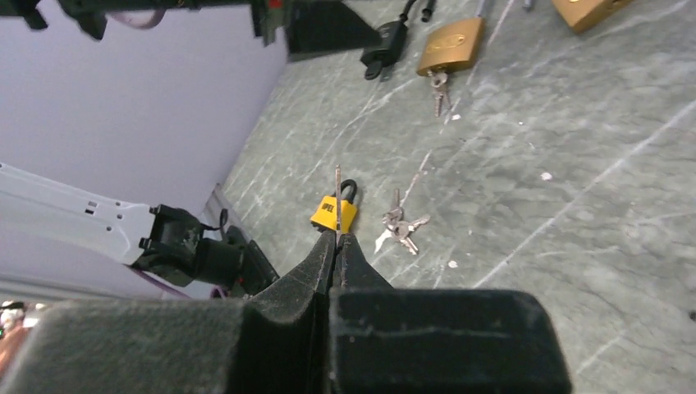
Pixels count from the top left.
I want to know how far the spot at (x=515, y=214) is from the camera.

25.9 centimetres

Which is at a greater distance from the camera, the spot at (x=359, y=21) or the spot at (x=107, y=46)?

The spot at (x=107, y=46)

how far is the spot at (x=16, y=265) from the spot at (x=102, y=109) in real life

31.2 centimetres

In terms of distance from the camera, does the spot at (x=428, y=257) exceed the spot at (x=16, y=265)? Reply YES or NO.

NO

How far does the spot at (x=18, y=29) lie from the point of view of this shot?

54.4 centimetres

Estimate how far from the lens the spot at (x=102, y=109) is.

62.9 centimetres

